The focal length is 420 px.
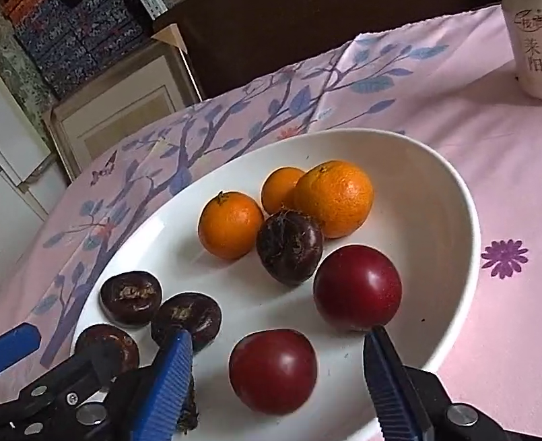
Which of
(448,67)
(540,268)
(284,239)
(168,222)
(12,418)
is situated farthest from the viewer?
(448,67)

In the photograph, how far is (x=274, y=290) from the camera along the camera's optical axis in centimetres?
24.5

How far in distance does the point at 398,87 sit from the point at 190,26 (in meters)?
0.932

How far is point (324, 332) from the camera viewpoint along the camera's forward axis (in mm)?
204

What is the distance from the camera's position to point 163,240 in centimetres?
32.2

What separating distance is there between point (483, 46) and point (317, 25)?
0.756 metres

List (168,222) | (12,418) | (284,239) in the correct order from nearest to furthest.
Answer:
(12,418) → (284,239) → (168,222)

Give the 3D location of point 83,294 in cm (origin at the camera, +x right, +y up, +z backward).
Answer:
(-18.1, -7.0, -36.6)

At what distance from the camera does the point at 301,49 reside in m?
1.070

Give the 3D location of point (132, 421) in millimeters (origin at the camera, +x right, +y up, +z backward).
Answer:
(-29, -41, -75)

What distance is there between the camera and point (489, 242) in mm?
200

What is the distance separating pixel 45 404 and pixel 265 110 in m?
0.394

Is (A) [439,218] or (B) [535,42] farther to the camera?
(B) [535,42]

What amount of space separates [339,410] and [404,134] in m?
0.221

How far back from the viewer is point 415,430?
2.75 inches

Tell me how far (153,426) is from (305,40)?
3.664 feet

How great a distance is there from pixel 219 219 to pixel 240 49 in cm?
97.7

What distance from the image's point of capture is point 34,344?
0.738 ft

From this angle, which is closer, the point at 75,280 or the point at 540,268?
the point at 540,268

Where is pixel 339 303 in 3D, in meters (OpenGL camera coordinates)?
(0.030, -0.037, -0.180)

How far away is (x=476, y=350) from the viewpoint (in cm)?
16.2

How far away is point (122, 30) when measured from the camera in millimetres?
1233

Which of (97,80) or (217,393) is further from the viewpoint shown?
(97,80)
